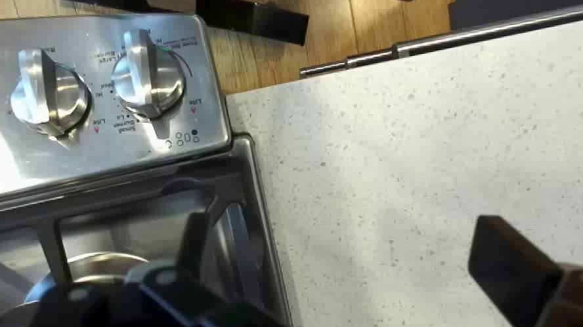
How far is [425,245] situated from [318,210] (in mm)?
98

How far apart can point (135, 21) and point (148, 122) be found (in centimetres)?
7.5

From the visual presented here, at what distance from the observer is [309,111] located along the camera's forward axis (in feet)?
1.244

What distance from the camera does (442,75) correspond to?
398 mm

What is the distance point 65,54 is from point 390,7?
1.105 meters

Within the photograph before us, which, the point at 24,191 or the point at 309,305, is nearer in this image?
the point at 24,191

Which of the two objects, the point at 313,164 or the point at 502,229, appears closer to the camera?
the point at 502,229

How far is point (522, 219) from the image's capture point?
43.0 centimetres

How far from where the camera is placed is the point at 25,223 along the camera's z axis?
32.1 centimetres

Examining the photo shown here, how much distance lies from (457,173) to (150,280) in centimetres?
34.4

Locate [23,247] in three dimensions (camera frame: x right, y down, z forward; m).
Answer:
(-0.211, 0.066, 0.360)

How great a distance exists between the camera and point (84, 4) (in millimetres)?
1093

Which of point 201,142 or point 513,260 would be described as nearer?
point 513,260

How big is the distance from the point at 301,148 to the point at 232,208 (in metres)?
0.076

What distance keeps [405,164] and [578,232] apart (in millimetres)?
173

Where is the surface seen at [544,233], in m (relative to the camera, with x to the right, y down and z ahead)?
(0.218, 0.061, 0.436)

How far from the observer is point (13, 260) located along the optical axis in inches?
14.22

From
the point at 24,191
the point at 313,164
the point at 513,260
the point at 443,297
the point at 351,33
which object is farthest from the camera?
the point at 351,33

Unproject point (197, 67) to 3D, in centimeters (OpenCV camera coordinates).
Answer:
(-6.8, -6.9, 34.6)

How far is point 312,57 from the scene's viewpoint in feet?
4.202

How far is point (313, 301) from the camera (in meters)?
0.400

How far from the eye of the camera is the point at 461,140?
40.9 cm

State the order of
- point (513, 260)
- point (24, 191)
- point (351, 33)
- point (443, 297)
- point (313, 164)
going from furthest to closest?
point (351, 33), point (443, 297), point (313, 164), point (24, 191), point (513, 260)
